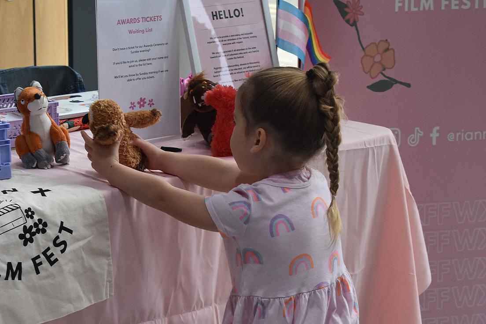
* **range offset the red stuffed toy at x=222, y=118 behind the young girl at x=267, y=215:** 0.36 meters
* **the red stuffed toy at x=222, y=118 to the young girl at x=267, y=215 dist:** 0.42 meters
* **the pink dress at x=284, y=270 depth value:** 1.90 meters
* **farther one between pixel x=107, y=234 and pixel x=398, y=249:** Pixel x=398, y=249
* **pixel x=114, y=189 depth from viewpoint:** 1.99 meters
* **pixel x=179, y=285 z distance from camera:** 2.13 meters
